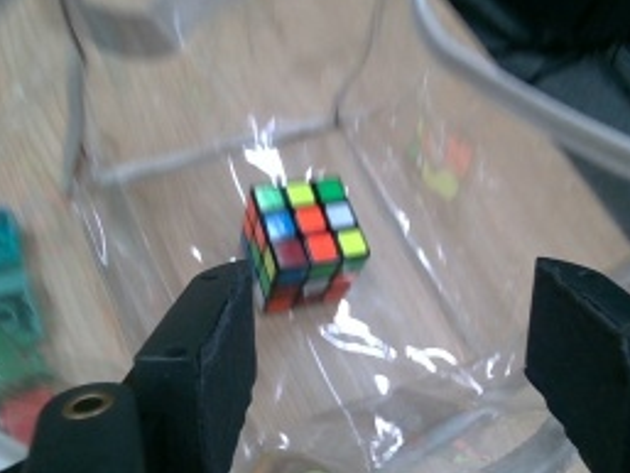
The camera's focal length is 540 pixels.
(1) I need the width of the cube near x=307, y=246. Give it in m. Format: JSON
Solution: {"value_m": 0.074}
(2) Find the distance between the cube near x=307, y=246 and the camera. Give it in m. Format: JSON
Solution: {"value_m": 0.289}
